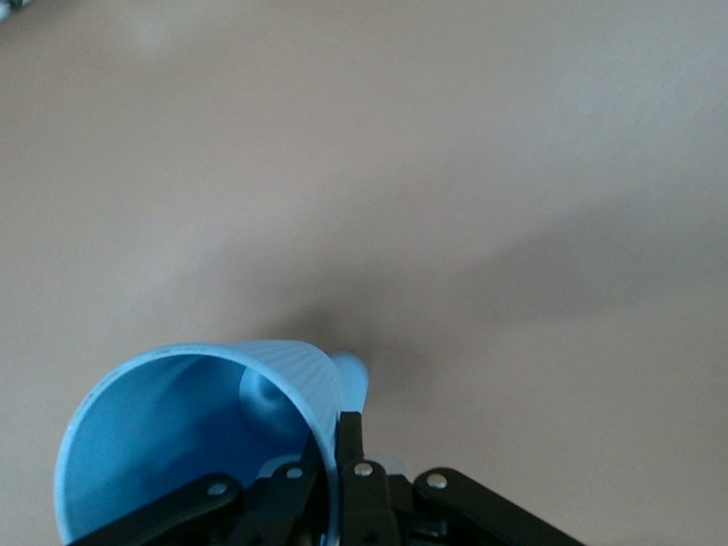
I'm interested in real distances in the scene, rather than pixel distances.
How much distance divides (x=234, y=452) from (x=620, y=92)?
0.35m

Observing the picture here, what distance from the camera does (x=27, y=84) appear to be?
0.45 metres

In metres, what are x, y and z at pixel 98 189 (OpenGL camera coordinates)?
(-0.283, 0.090, -0.459)

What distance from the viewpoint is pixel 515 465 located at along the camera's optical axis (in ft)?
1.32

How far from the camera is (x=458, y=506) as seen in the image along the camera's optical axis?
0.10 meters

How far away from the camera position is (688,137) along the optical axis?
0.32 meters

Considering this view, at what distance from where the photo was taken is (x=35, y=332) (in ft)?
1.71

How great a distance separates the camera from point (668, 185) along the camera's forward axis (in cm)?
32.9

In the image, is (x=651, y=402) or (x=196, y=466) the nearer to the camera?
(x=196, y=466)

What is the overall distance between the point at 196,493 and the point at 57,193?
19.33 inches

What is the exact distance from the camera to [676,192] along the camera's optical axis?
32.9cm

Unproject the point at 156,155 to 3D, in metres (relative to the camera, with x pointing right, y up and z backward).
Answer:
(-0.209, 0.119, -0.435)

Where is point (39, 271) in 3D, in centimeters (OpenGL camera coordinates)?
(-37.7, 0.4, -50.1)

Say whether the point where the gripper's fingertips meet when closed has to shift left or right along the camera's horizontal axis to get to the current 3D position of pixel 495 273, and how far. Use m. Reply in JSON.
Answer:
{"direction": "right", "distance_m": 0.121}

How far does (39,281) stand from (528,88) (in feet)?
1.81

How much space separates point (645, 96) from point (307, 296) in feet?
1.05

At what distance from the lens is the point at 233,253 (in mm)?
437

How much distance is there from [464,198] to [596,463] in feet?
0.85

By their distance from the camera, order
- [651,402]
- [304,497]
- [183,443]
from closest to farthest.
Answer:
[304,497], [183,443], [651,402]

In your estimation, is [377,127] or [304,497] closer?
[304,497]

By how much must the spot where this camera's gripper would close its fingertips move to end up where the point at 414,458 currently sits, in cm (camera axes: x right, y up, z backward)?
(5.8, -12.1, -26.6)

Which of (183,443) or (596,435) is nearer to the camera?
(183,443)

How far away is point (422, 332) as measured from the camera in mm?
403

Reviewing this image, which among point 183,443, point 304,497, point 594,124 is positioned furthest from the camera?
point 594,124

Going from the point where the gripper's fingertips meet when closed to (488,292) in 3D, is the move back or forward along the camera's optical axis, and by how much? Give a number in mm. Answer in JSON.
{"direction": "forward", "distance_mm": 217}

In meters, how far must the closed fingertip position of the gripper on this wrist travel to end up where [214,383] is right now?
0.07

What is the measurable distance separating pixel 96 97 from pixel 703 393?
0.61 m
